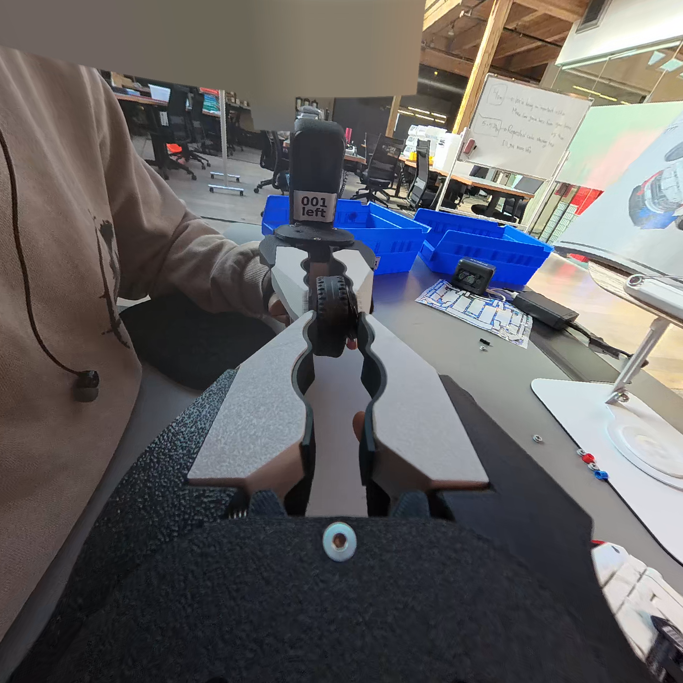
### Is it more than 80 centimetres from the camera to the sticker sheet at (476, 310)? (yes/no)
no

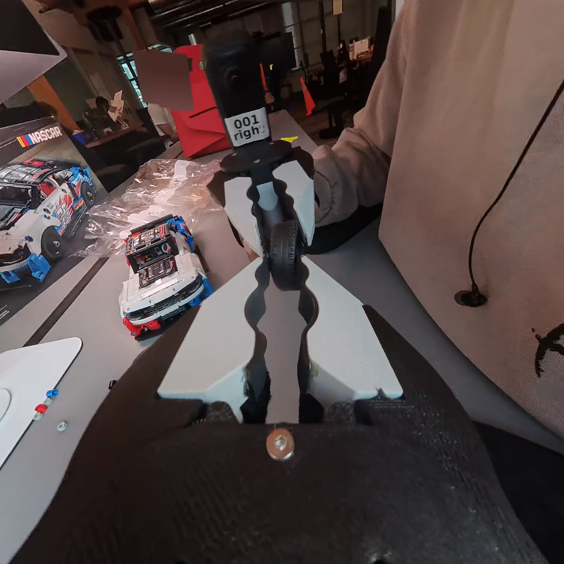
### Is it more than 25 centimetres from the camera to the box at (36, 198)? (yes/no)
yes

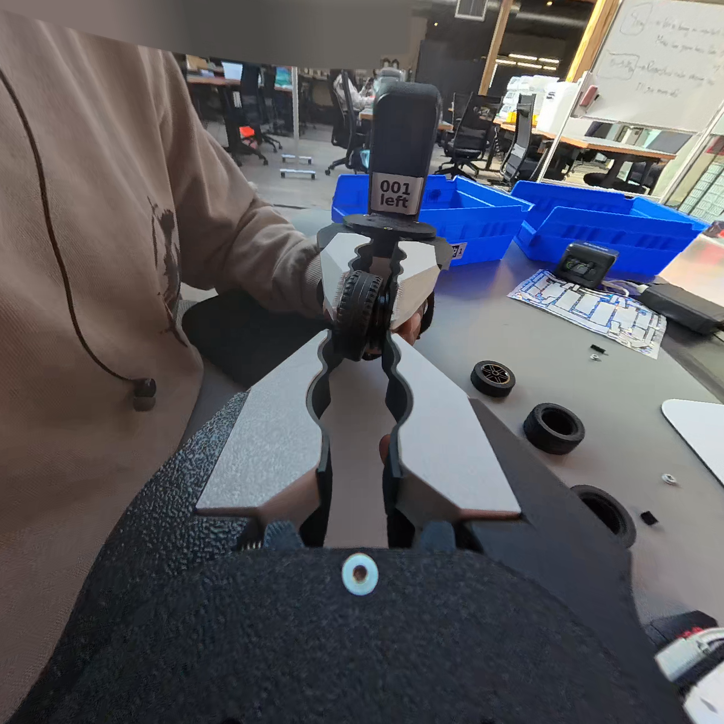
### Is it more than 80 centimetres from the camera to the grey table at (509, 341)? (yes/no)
no

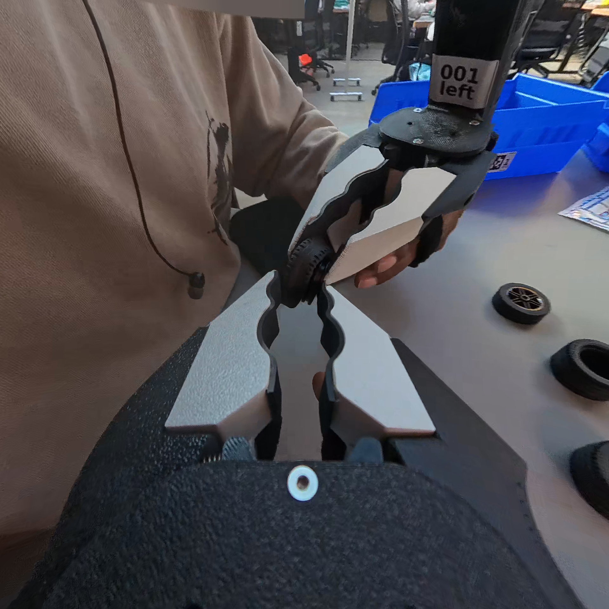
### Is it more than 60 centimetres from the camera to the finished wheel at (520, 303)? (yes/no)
no

